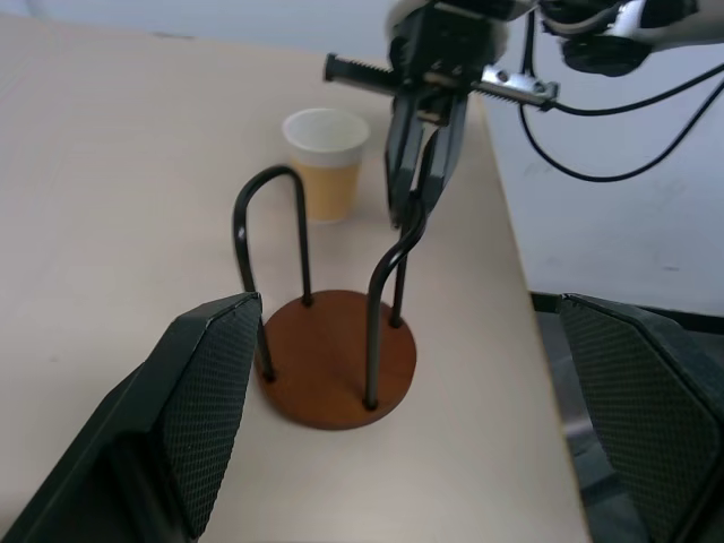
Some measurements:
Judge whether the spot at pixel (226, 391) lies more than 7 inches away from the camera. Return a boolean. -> false
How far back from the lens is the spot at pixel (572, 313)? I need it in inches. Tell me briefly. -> Roughly 4 inches.
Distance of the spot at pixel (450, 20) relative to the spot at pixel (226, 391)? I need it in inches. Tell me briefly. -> 9 inches or so.
